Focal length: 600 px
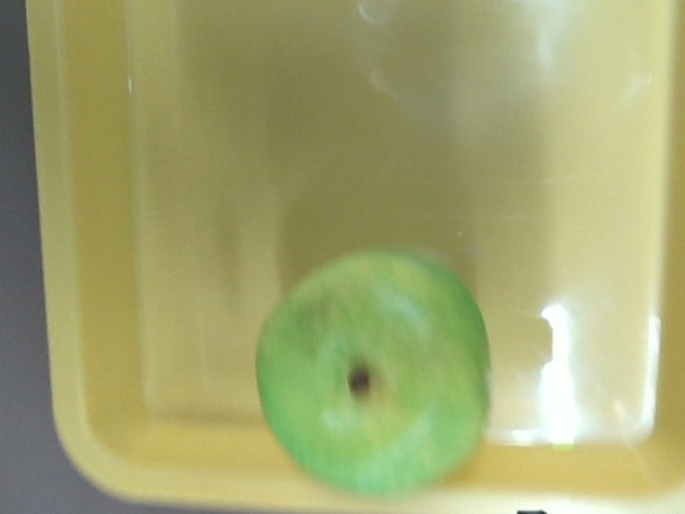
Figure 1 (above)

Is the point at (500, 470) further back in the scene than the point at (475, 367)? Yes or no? Yes.
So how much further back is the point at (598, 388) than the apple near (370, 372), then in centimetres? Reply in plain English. The depth offset of the point at (598, 388) relative to the apple near (370, 372) is 5.1 cm.
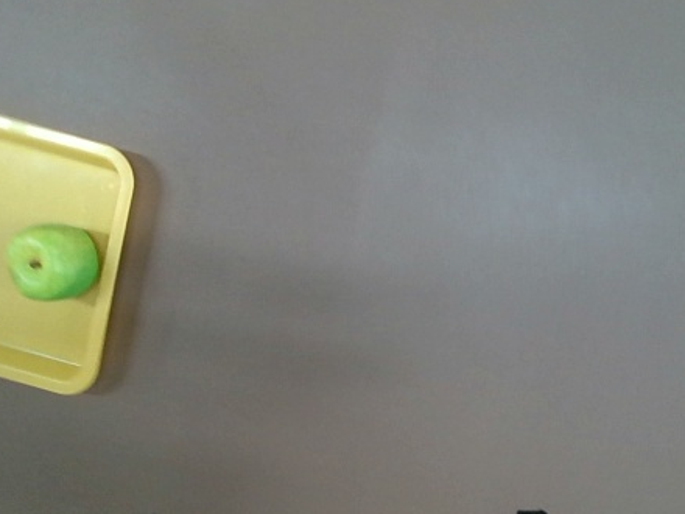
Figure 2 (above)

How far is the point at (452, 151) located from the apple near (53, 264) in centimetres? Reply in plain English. distance from the point at (452, 151) to the apple near (53, 264) is roughly 39.6 cm
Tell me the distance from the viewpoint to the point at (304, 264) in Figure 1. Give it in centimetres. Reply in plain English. The point at (304, 264) in Figure 1 appears at a camera distance of 25.1 cm.
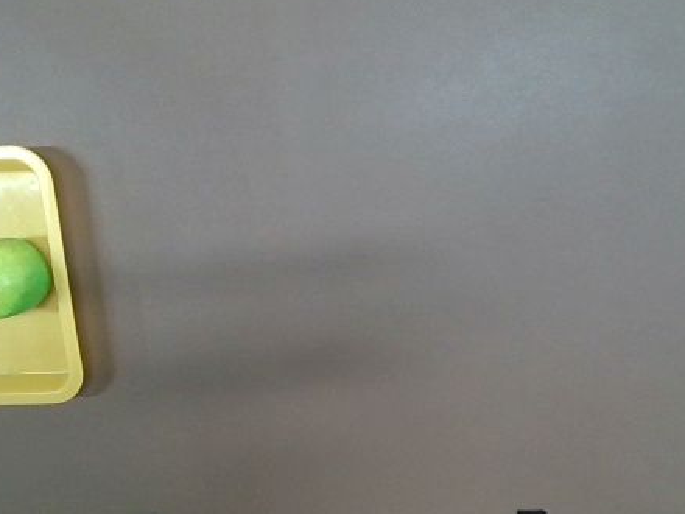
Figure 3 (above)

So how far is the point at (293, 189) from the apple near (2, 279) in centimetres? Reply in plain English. From the point at (293, 189) to the apple near (2, 279) it is 28.3 cm.
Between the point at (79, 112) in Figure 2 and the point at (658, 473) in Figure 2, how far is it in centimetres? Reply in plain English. Measured in 3D, the distance from the point at (658, 473) in Figure 2 to the point at (79, 112) in Figure 2 is 71.0 cm.
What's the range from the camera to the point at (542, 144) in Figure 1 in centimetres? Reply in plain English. In camera coordinates, the point at (542, 144) in Figure 1 has a depth of 22.8 cm.
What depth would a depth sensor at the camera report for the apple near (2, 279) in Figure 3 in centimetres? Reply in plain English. The camera is separated from the apple near (2, 279) in Figure 3 by 57.4 cm.
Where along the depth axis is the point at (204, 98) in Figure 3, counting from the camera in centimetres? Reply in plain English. Seen from the camera, the point at (204, 98) in Figure 3 lies at a depth of 60.1 cm.
